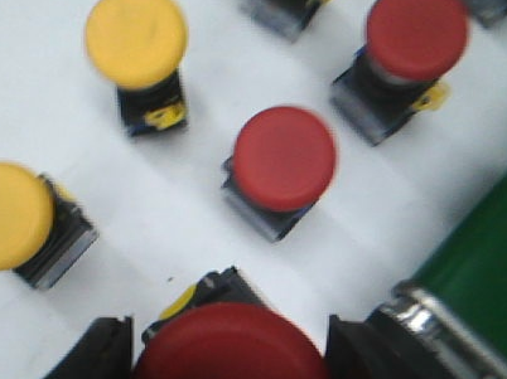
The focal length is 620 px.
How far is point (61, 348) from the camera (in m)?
0.280
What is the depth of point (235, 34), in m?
0.305
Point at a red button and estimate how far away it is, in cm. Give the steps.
Pixel: (285, 154)
Endpoints: (271, 209), (297, 107)
Apparent size = sqrt((297 - 271)^2 + (209 - 107)^2) = 105 px
True size ≈ 3.8 cm
Distance = focal length * true size / apparent size = 620 * 3.8 / 105 = 22.4 cm
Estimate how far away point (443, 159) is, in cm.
29.6
